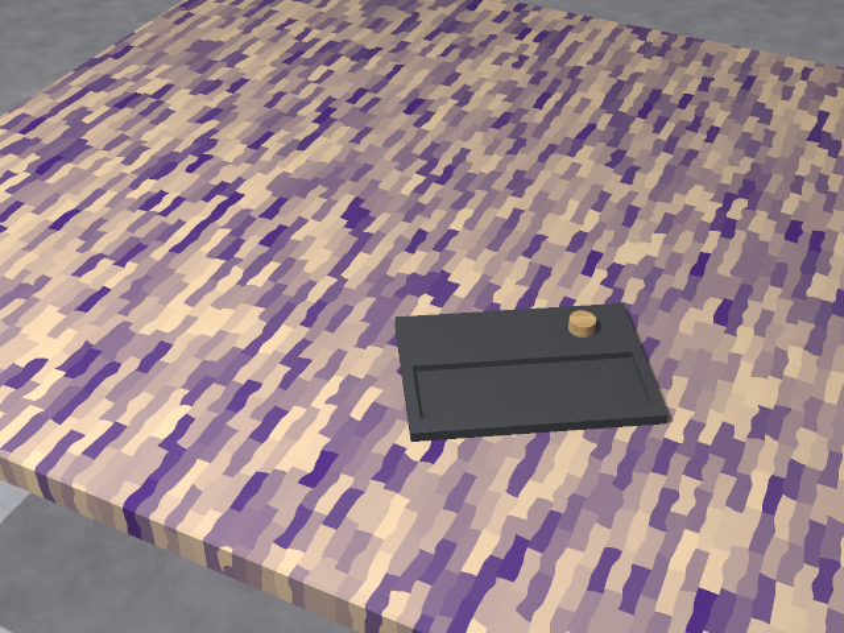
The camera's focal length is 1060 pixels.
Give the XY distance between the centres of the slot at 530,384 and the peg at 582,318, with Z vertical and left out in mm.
72
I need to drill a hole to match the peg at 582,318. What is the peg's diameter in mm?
19
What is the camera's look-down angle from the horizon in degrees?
40
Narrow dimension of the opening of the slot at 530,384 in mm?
51
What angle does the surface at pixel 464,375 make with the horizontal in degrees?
1
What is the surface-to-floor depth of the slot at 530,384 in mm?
5
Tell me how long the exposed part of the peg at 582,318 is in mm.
9
